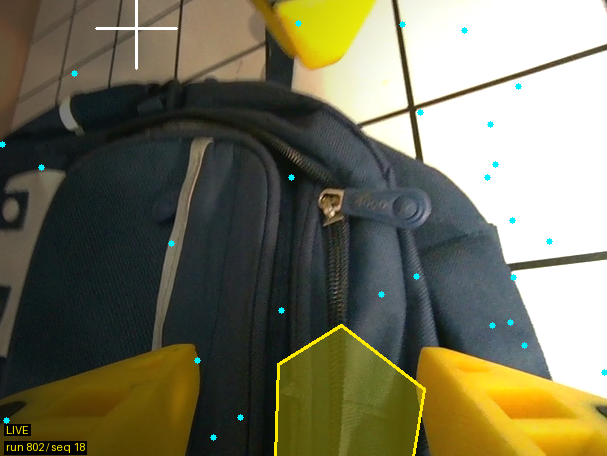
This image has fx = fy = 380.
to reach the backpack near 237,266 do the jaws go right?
No

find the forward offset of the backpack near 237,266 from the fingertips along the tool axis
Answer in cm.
5.5cm in the pointing direction.

